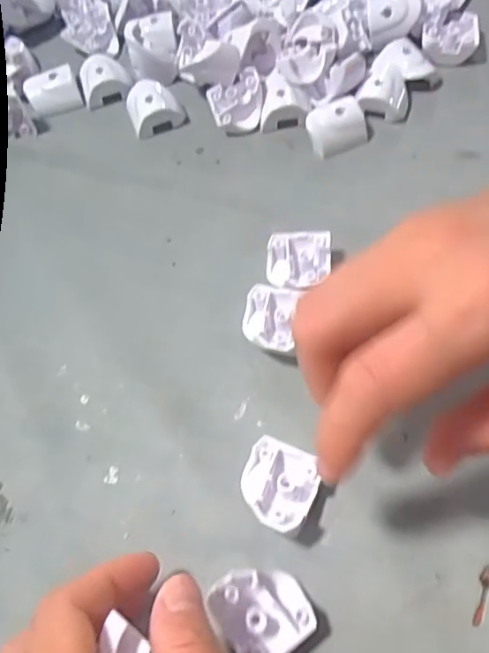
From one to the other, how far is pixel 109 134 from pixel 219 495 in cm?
22.4

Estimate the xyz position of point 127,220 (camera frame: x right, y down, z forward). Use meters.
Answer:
(-0.064, -0.058, 0.303)

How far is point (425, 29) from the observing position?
1.060 ft

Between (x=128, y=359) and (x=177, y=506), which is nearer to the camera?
(x=177, y=506)

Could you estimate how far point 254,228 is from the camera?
0.29m

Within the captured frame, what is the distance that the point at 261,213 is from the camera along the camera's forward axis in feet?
0.98

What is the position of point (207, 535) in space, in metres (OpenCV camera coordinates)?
(-0.015, 0.085, 0.222)

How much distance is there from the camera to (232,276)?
0.917 ft

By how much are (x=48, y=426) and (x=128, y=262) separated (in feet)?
0.30

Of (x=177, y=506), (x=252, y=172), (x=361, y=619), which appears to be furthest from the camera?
(x=252, y=172)

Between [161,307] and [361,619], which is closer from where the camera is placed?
[361,619]

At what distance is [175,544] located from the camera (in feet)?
0.73

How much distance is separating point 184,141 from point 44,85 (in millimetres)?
95

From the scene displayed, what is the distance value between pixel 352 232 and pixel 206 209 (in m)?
0.08

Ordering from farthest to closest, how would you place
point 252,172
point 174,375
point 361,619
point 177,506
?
1. point 252,172
2. point 174,375
3. point 177,506
4. point 361,619

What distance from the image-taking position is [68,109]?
0.34m

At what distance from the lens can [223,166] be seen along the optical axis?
0.31m

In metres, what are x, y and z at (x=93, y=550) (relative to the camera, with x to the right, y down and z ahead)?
(-0.062, 0.091, 0.223)

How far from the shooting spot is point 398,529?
21.4 cm

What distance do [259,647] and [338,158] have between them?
0.24m

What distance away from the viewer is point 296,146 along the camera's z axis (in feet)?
1.03

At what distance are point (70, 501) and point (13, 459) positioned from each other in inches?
1.35
